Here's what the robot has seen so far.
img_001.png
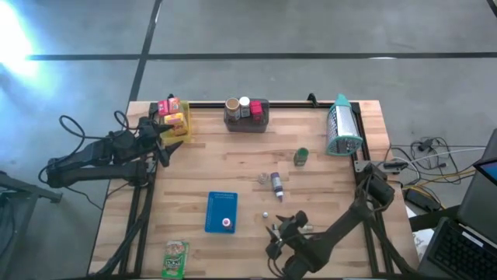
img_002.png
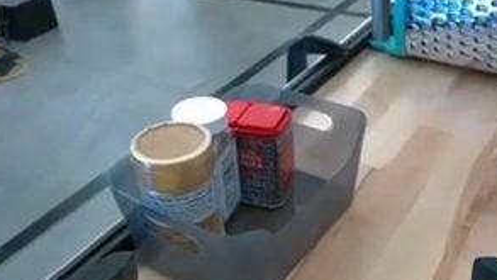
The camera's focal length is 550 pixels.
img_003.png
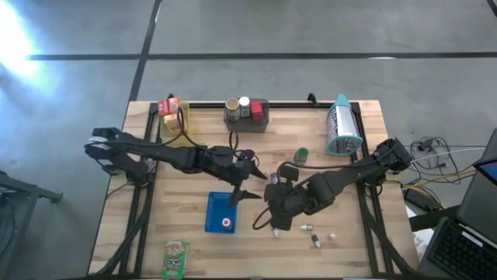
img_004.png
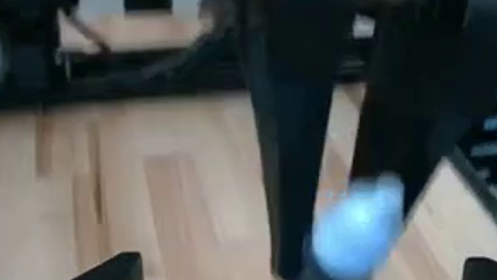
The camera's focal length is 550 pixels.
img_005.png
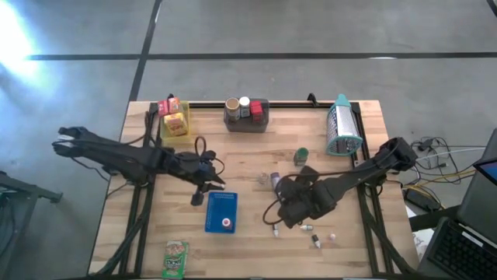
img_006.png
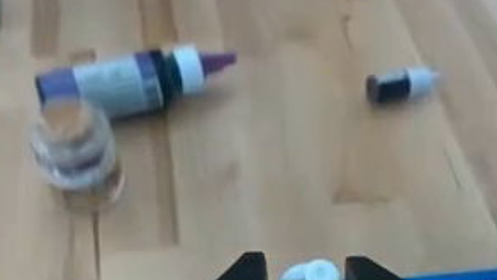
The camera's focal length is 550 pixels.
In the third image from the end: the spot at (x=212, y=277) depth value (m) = 0.383
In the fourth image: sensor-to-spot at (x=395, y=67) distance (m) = 0.149
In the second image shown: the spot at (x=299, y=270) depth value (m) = 0.384
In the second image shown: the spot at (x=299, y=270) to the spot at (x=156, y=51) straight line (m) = 2.219
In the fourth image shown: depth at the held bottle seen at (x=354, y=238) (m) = 0.118
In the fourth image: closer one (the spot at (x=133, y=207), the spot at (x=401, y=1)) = spot at (x=401, y=1)
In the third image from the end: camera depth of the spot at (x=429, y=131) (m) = 0.135
